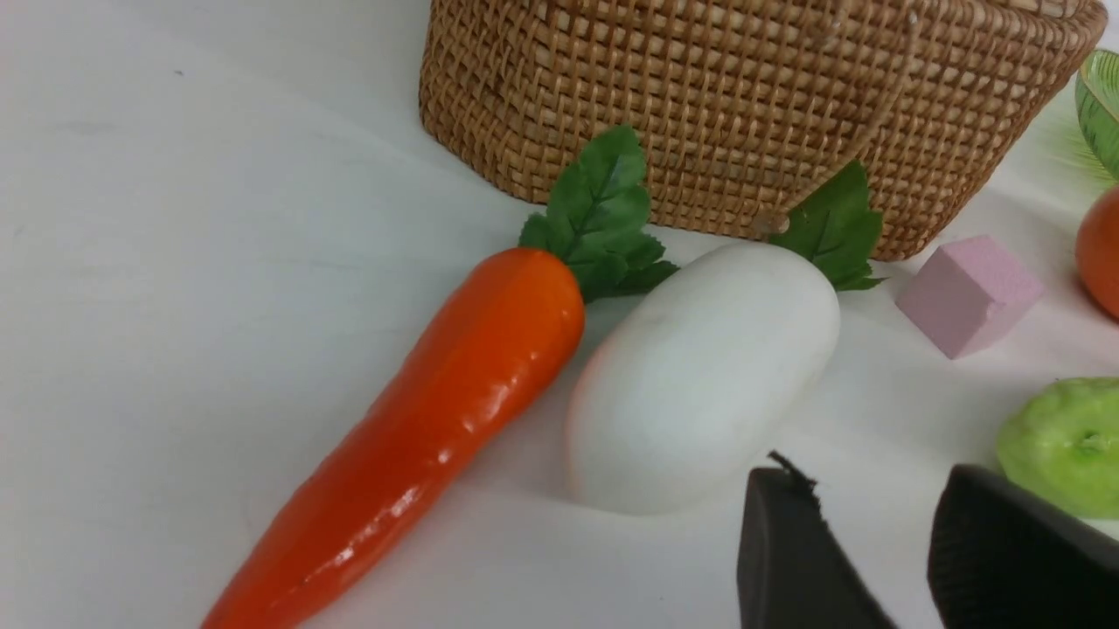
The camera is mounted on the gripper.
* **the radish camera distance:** 0.216 m.
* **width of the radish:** 0.054 m.
